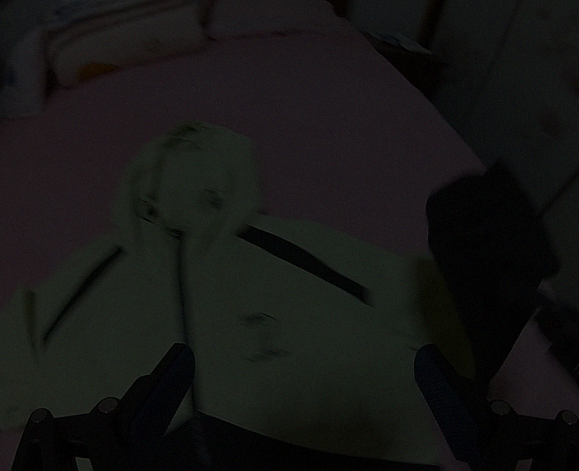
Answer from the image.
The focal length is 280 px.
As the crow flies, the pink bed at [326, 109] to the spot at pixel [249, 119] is 0.187 m.
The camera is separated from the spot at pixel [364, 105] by 0.666 m.
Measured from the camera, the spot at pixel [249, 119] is 0.590 m away.
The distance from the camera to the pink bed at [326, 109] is 0.635 m.
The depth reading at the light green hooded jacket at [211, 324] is 0.329 m.
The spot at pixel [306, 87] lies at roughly 0.702 m from the camera.
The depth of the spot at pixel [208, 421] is 0.255 m.
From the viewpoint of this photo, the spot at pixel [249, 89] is 0.679 m away.
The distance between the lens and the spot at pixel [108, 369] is 0.273 m.
